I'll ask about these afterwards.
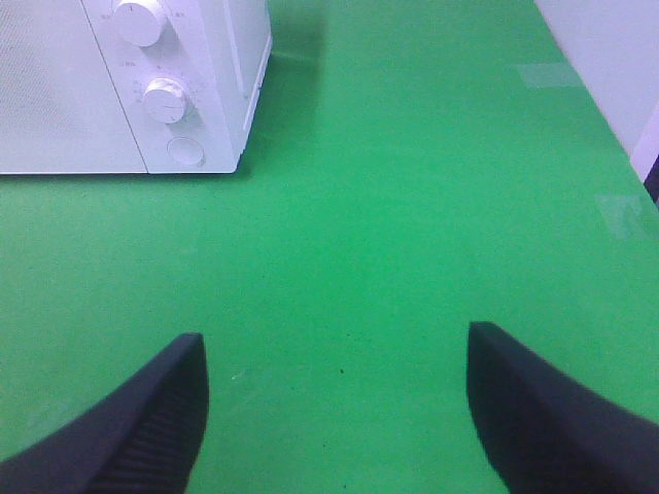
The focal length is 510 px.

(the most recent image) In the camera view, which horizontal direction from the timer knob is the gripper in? Right
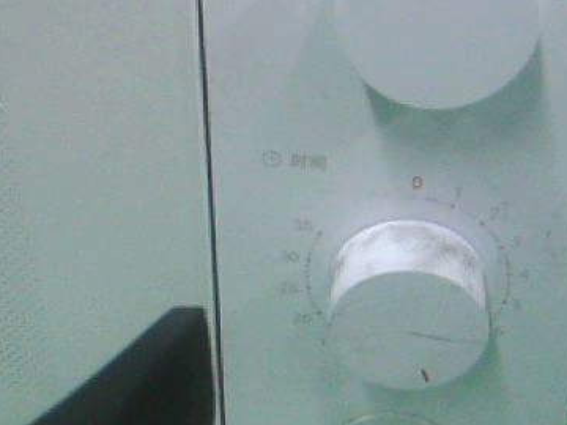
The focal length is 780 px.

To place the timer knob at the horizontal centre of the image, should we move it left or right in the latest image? Left
